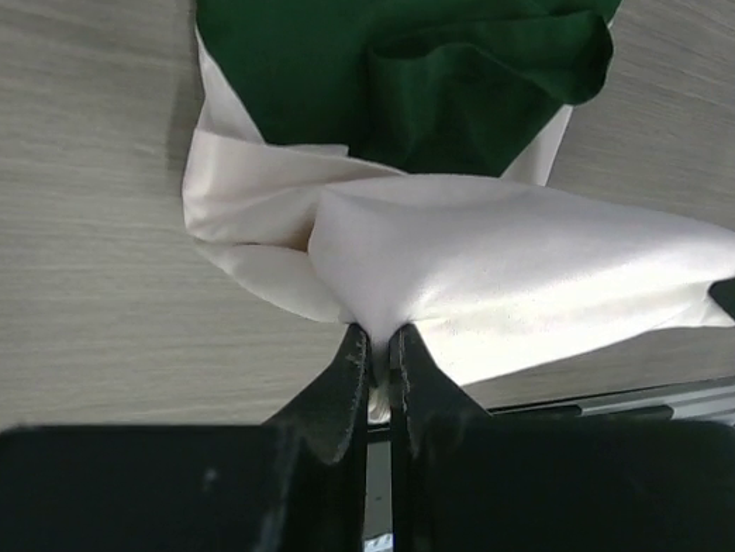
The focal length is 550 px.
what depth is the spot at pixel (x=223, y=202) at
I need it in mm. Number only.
248
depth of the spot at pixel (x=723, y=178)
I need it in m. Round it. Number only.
0.47
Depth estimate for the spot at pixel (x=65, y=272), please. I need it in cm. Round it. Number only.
27
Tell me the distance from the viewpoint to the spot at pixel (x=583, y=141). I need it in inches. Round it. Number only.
15
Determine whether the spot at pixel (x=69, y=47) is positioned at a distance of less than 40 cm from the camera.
yes
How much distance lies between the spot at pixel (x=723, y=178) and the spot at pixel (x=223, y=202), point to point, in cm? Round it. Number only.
44
